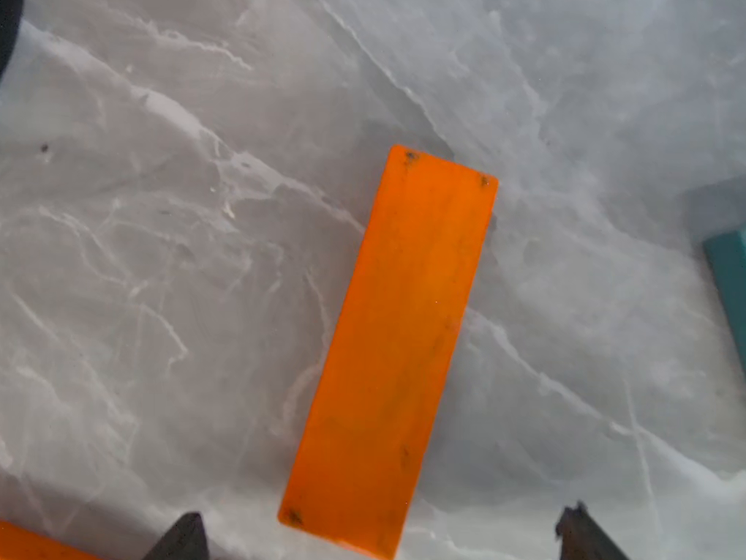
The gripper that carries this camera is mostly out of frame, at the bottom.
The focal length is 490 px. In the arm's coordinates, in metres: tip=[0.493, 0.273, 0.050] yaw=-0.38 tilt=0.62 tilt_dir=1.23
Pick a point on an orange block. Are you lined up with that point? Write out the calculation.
Orange block: at (358, 460)
Where the gripper would land if lowered straight down: (390, 509)
Offset right in the picture ≈ -0.007 m
Offset up in the picture ≈ 0.010 m
Picture right, in the arm's axes = (cos(yaw), sin(yaw)) = (cos(-0.38), sin(-0.38)) = (0.929, -0.371)
Picture up, in the arm's axes = (-sin(yaw), cos(yaw)) = (0.371, 0.929)
Move = offset right · picture right + offset up · picture up = -0.007 · (0.929, -0.371) + 0.010 · (0.371, 0.929) = (-0.003, 0.012) m
New position = tip + move = (0.493, 0.273) + (-0.003, 0.012) = (0.490, 0.285) m
Distance to move = √((-0.003)² + 0.012²) = 0.012 m
Lined up (within 0.02 m)? 0.012 < 0.02, so yes
